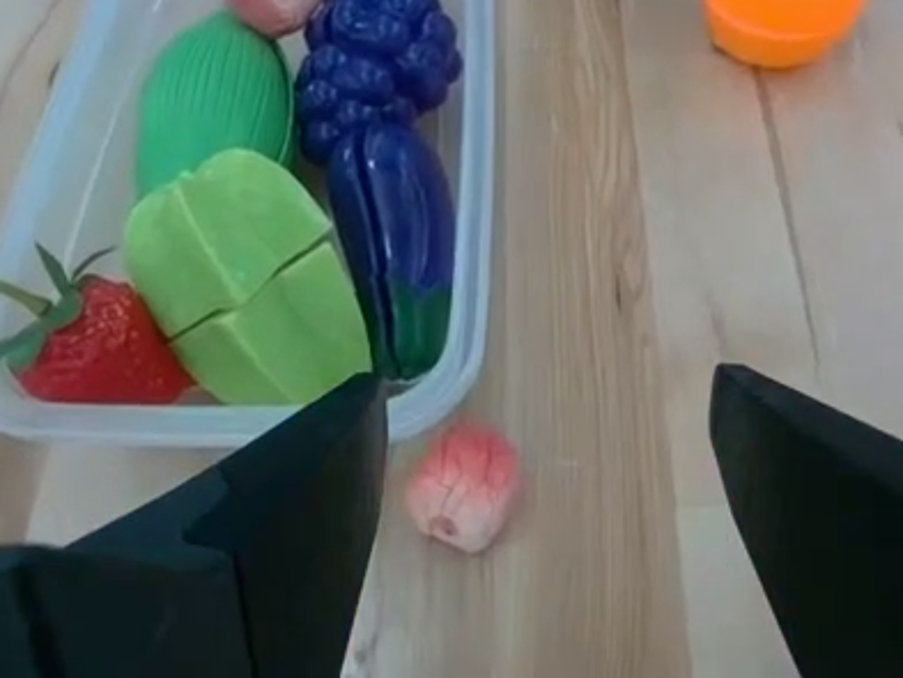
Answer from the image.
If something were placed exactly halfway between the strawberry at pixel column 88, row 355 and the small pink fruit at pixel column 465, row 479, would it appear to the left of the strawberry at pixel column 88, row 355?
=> no
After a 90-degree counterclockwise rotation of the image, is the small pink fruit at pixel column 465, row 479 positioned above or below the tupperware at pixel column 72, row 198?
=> above
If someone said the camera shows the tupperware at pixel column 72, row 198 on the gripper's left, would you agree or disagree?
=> agree
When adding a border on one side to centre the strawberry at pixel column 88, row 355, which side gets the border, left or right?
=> left
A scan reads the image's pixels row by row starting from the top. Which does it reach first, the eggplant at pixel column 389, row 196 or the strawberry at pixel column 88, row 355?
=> the eggplant
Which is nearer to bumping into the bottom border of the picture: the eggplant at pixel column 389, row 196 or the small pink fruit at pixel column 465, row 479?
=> the small pink fruit
